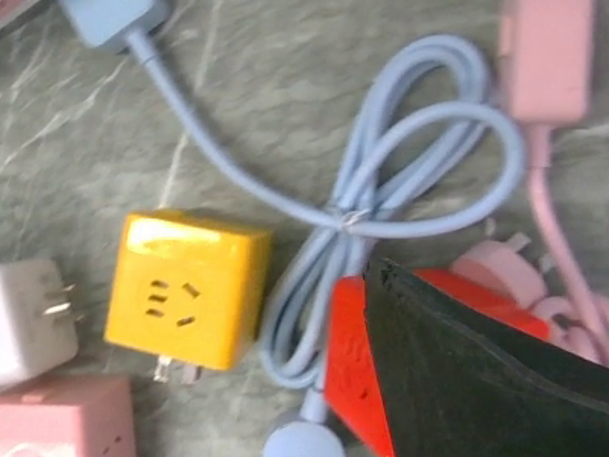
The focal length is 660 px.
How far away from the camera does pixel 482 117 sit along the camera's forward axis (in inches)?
10.93

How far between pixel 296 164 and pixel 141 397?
14.8cm

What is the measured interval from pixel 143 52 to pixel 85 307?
142 millimetres

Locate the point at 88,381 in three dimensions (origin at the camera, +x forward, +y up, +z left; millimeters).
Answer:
(335, -80, 113)

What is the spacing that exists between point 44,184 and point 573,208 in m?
0.266

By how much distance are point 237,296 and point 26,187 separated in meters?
0.158

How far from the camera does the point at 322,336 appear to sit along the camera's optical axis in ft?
0.993

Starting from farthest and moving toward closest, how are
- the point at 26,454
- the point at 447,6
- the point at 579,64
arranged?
the point at 447,6 > the point at 26,454 > the point at 579,64

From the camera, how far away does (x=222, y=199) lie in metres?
0.338

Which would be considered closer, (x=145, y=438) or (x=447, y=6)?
(x=447, y=6)

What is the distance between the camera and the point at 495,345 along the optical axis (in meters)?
0.097

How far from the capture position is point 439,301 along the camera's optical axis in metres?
0.117

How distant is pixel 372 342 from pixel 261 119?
20.8 centimetres

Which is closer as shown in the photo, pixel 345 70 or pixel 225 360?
pixel 225 360

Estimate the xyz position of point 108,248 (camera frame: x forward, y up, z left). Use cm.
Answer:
(34.9, -1.1, 10.7)

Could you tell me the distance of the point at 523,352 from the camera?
96 mm

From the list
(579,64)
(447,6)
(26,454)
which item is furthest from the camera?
(447,6)

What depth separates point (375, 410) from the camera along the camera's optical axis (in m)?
0.267

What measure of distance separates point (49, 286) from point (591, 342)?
25.3 cm

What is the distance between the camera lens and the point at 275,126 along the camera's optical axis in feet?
1.093

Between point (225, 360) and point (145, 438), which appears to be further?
point (145, 438)

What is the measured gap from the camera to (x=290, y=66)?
33.0 cm

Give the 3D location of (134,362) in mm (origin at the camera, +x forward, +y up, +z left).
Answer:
(349, -72, 92)
